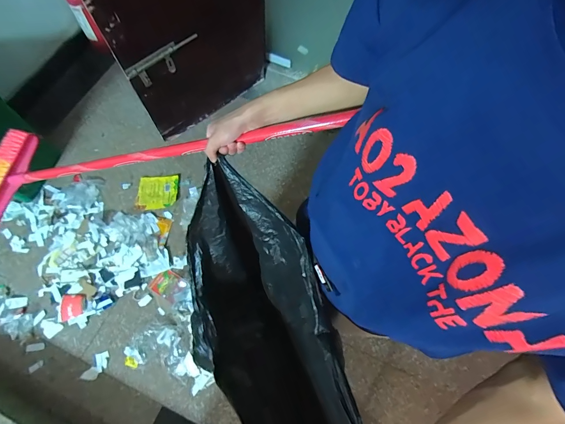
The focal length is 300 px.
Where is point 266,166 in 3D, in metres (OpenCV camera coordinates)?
(-0.084, -0.242, 1.609)

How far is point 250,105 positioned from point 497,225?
0.391 m

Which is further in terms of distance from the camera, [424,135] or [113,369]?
[113,369]

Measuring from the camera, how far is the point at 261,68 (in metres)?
1.794

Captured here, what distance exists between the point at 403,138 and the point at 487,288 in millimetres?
131

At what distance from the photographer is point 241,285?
32.50 inches

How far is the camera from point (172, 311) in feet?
4.381

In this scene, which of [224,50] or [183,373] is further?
[224,50]

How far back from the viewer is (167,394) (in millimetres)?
1239

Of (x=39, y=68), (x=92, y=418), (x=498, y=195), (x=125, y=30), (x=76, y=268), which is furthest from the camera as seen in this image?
(x=39, y=68)

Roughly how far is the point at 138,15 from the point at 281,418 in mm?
1283

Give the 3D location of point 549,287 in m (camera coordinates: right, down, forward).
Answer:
(0.173, 0.049, 0.195)

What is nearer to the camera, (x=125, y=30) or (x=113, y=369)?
(x=125, y=30)

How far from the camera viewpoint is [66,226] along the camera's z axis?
1.434 metres

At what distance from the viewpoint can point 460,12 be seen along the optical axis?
0.191 m

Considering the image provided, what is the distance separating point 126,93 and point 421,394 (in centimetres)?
211.8

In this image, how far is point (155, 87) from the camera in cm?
133.7

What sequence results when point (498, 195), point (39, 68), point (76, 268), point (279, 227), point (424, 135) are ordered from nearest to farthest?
1. point (498, 195)
2. point (424, 135)
3. point (279, 227)
4. point (76, 268)
5. point (39, 68)

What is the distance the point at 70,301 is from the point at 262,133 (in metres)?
1.325

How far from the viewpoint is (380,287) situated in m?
0.362

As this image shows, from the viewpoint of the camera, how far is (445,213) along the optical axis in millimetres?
245

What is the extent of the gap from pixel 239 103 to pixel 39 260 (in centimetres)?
130.4

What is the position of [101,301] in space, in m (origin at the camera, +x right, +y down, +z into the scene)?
(-0.799, 0.395, 1.331)
